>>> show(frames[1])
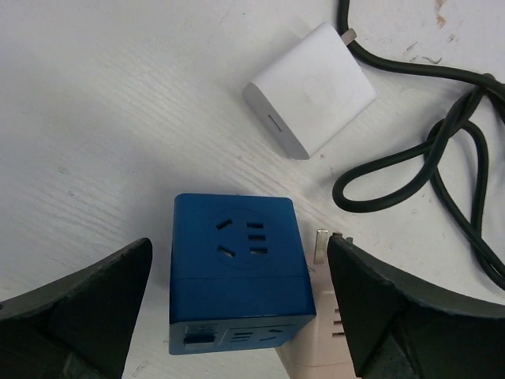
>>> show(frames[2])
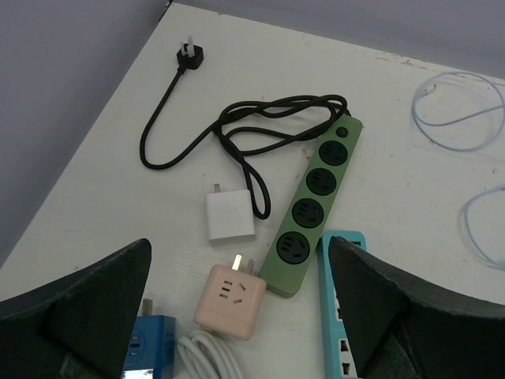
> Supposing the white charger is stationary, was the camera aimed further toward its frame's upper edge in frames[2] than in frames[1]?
yes
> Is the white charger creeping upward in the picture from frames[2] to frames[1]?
yes
